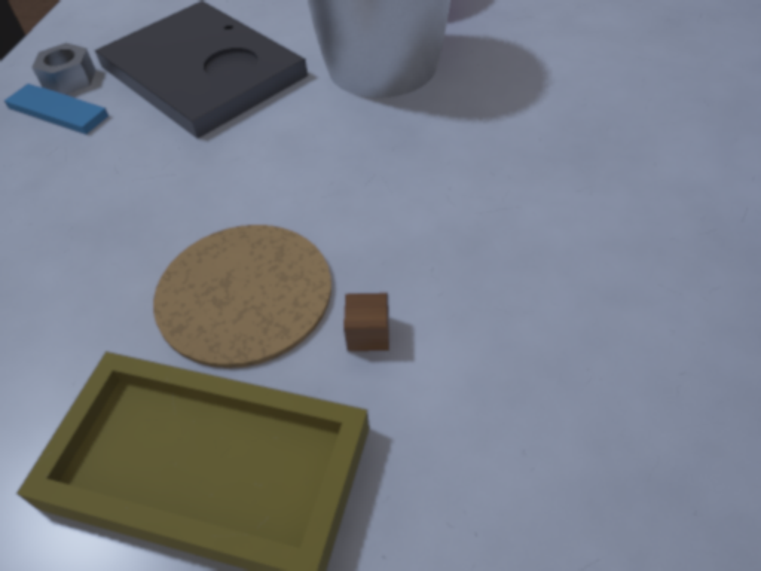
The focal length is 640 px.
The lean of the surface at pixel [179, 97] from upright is 90°.
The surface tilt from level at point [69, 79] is 90°.
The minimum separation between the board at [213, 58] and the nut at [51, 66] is 0.4 cm.
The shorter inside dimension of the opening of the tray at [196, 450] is 4.8 cm.
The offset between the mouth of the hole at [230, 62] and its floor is 0.4 cm.
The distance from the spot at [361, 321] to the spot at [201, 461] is 8.5 cm.
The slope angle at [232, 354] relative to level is 1°.
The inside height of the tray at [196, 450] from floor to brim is 0.8 cm.
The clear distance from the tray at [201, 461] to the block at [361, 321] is 3.3 cm.
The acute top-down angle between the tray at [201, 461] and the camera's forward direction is 71°.
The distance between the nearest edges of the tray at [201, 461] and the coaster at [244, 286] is 1.2 cm.
